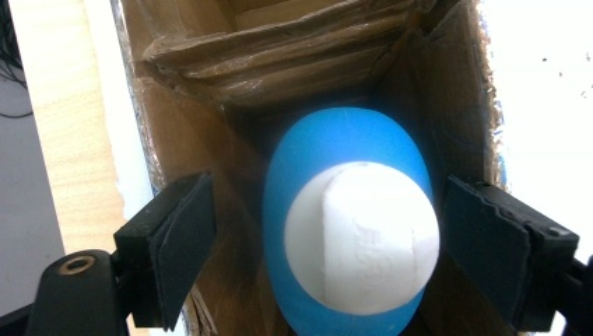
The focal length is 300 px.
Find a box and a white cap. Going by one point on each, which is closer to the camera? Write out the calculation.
Box: at (238, 67), depth ≈ 12.9 cm
White cap: at (361, 234), depth ≈ 5.6 cm
Depths: 5.6 < 12.9
Answer: white cap
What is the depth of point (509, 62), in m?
0.241
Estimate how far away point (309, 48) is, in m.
0.123
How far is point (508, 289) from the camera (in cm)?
6.6
